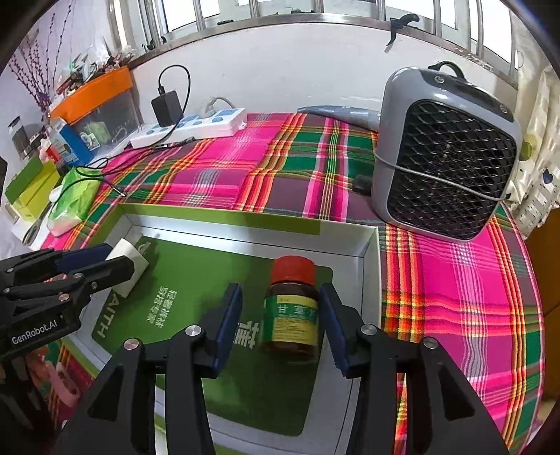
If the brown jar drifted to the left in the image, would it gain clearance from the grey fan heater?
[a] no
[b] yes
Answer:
[b]
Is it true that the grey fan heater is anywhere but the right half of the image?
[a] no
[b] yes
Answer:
[a]
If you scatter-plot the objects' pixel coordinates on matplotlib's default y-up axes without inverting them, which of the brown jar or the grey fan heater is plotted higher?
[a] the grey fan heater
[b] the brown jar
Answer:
[b]
